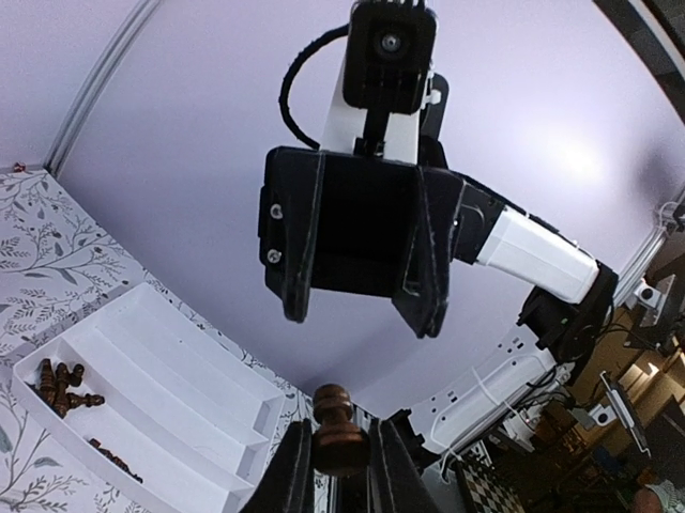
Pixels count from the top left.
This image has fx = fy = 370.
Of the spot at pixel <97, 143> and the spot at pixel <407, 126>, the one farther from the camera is the spot at pixel <97, 143>.
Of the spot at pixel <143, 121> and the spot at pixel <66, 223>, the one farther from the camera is the spot at pixel <143, 121>.
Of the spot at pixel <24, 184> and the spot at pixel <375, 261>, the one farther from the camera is the spot at pixel <24, 184>.
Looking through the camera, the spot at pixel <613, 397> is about 50 centimetres away.
